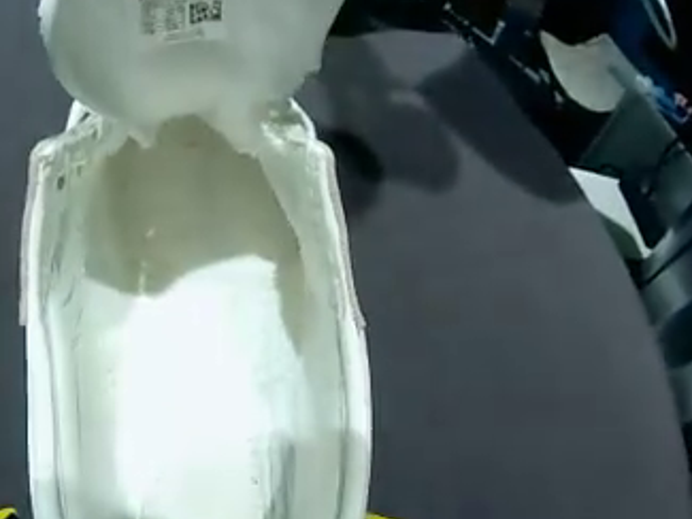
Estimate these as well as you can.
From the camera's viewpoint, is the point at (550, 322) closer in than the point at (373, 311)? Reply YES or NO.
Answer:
NO
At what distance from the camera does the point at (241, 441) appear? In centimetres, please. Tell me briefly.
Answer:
About 15.1 centimeters.
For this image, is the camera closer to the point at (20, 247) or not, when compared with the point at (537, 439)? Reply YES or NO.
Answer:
YES
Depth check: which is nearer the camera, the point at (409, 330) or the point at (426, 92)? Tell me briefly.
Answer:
The point at (409, 330) sits closer.
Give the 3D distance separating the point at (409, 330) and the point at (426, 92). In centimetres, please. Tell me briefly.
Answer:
Straight line: 24.4 centimeters.
